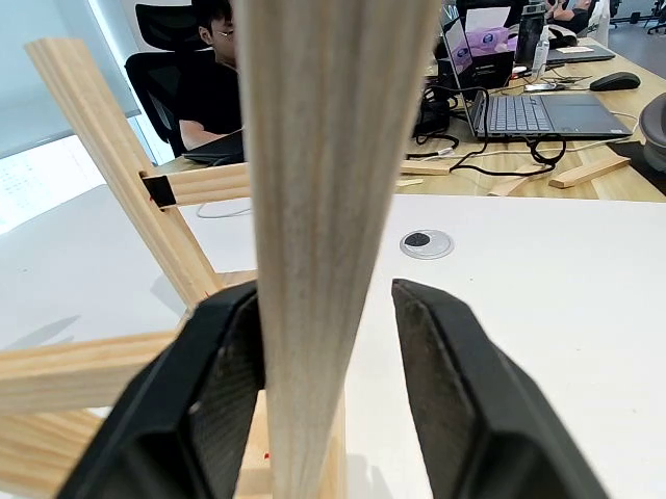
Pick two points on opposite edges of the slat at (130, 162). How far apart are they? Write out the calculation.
Physical size ≈ 2.9 cm
Edges: (105, 178), (145, 154)
Apparent size = √((145 - 105)² + (178 - 154)²) = 47 px
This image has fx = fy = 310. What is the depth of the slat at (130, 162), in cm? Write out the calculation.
Distance from the camera = focal length × physical size / apparent size = 310 × 2.9 / 47 = 19.1 cm
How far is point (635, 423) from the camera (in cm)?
17.0
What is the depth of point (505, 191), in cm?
38.6
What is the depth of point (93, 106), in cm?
17.9
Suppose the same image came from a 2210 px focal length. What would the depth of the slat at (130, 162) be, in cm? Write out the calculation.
Distance from the camera = focal length × physical size / apparent size = 2210 × 2.9 / 47 = 136.4 cm
